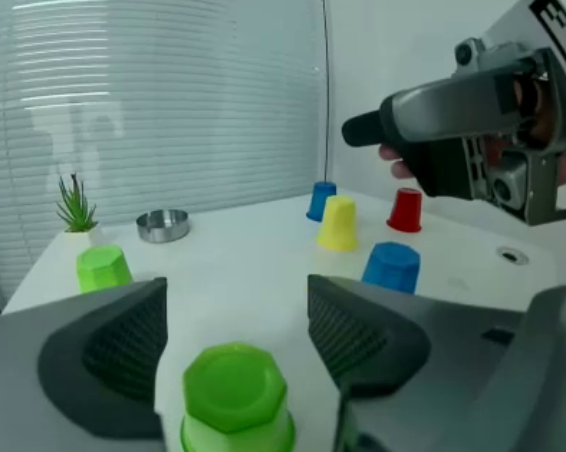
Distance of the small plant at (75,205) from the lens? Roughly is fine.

243 millimetres

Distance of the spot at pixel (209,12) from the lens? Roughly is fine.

346 millimetres

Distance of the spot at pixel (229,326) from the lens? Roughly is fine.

215 millimetres

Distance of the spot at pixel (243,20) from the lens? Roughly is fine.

404 millimetres

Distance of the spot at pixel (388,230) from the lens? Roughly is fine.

442 millimetres

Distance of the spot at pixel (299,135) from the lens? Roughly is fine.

651 millimetres

